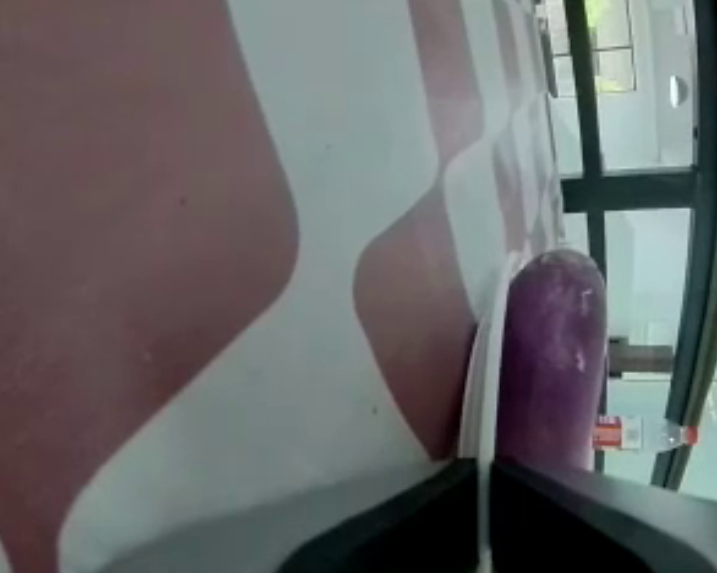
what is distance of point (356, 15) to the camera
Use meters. The camera is 0.089 m from point (356, 15).
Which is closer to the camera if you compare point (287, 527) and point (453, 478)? Point (287, 527) sits closer.
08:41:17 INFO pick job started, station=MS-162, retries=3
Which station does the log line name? MS-162
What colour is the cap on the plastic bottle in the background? Red
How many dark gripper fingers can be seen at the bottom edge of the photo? Two
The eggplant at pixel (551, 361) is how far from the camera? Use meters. 0.119 m or so.
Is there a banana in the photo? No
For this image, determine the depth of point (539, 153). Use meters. 0.317 m or so.
